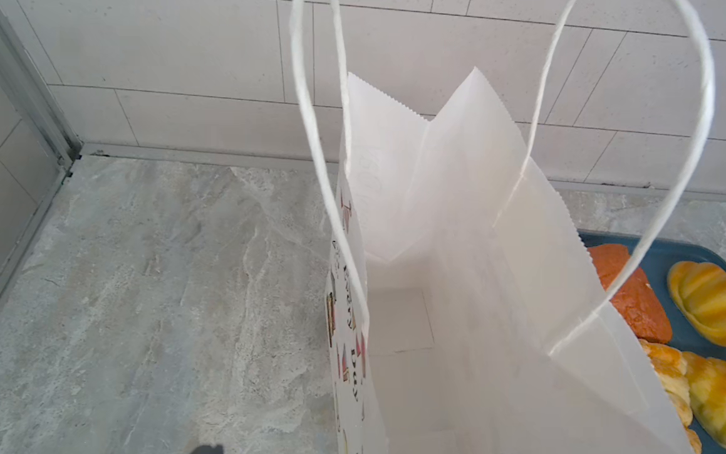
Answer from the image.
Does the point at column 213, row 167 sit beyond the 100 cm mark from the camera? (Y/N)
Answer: N
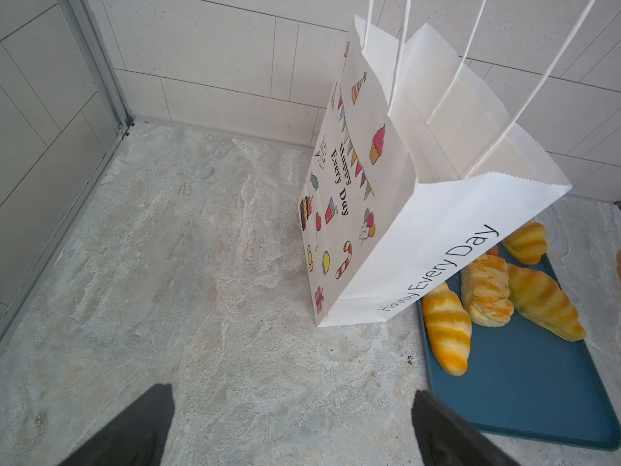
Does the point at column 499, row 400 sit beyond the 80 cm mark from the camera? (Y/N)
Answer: N
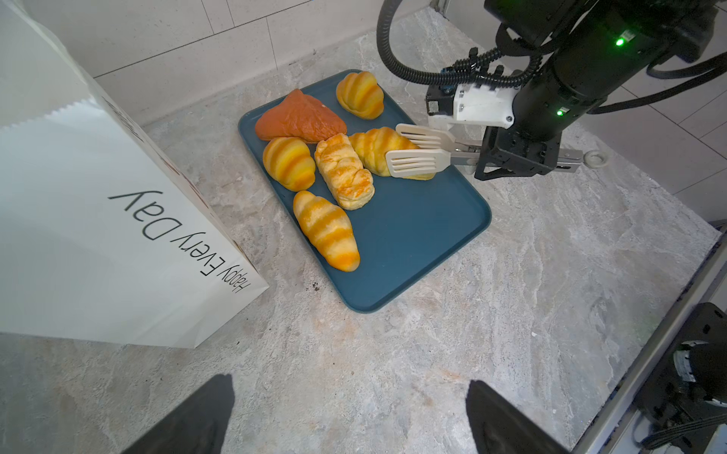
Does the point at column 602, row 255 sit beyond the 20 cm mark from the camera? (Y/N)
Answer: Y
